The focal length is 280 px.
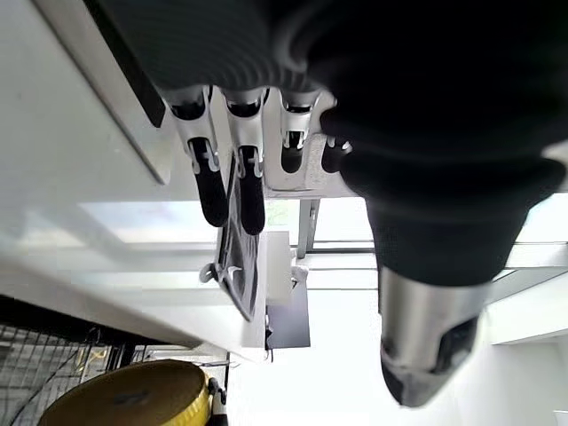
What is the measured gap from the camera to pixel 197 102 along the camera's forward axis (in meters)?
0.101

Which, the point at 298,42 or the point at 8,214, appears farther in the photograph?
the point at 8,214

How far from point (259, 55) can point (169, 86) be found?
0.037 m

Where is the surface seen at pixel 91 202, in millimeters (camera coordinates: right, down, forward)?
(-91, -12, 127)

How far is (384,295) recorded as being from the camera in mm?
87

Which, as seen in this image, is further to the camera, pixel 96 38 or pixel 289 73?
pixel 96 38

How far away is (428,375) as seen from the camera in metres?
0.084

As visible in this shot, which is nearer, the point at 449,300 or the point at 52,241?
the point at 449,300

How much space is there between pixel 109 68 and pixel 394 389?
194 mm

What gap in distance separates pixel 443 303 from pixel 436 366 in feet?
0.079

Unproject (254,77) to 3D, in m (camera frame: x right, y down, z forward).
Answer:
(-0.010, -0.041, 0.075)

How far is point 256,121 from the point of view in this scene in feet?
0.419

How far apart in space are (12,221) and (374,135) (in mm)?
117

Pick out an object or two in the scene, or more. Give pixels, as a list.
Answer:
- yellow plate (133,395)

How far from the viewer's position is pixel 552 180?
0.178 ft

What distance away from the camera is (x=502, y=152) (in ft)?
0.171

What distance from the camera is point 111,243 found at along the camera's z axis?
0.471ft

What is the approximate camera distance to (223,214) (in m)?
0.149
